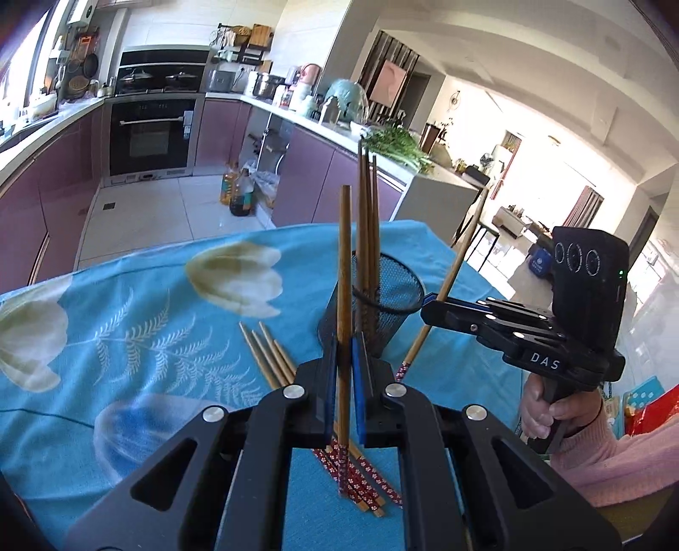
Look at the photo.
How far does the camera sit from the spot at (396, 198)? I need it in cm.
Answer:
84.4 cm
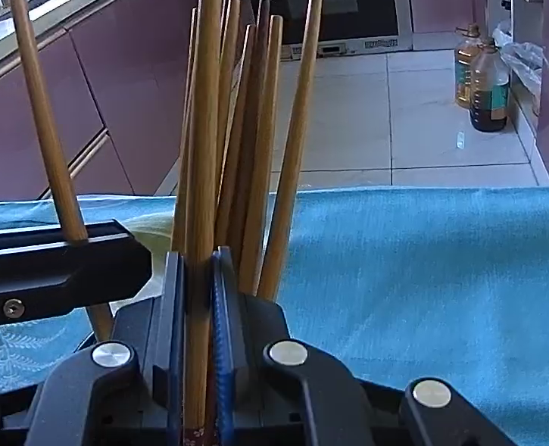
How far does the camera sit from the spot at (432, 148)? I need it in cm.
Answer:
161.9 cm
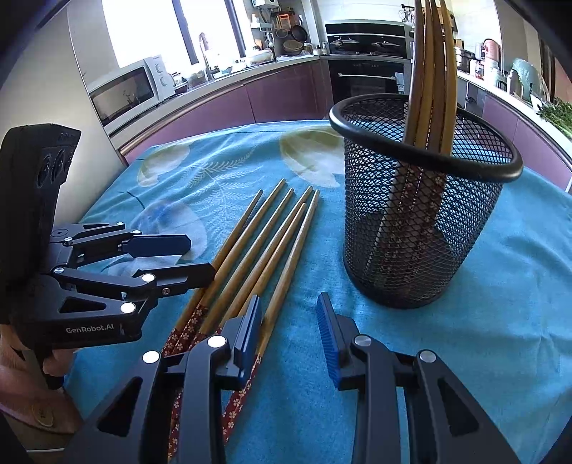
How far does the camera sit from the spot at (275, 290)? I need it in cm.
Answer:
13.6 cm
